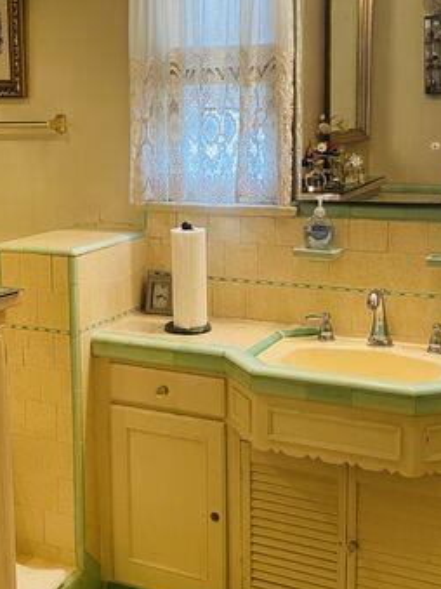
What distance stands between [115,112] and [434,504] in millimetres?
1652

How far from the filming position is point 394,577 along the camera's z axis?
2657mm

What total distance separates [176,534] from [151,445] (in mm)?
288

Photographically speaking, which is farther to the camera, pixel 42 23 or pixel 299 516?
pixel 42 23

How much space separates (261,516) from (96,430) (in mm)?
593

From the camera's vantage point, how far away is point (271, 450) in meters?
2.65

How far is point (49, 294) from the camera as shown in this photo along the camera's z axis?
112 inches

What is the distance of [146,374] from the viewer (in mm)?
2868

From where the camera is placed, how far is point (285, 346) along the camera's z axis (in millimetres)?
2927

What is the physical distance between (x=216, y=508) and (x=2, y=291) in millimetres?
1142

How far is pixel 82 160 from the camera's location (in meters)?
3.29

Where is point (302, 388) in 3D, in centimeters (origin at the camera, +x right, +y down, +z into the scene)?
(22, 25, 254)

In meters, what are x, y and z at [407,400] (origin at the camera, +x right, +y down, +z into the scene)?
(0.47, 0.27, 2.43)

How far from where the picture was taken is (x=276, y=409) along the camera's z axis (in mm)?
2596

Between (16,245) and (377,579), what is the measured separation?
1.45 meters

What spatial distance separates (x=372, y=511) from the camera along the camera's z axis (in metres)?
2.65

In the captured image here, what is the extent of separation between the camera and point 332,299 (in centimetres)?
304

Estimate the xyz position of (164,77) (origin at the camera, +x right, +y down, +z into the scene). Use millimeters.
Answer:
(-186, -715, 3014)

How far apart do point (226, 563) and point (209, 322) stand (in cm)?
77
